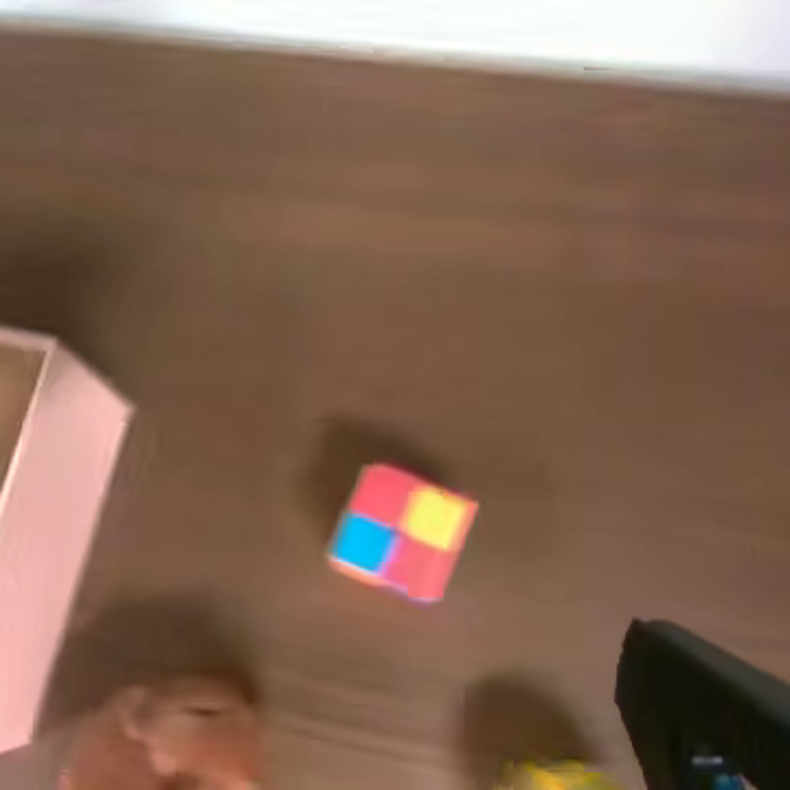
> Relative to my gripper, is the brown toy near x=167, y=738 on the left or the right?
I'd say left.
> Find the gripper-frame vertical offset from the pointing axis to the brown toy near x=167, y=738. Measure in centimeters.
The up/down move of the end effector in its own frame that lines it up with the brown toy near x=167, y=738 is 18.2 centimeters down.
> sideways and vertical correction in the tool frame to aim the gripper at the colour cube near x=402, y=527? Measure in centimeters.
You'd move 4.7 centimeters to the right and 11.8 centimeters down.
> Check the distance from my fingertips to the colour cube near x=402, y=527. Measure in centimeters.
23.4 centimeters in a straight line.
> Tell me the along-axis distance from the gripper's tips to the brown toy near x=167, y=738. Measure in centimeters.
Around 13.6 centimeters to go.
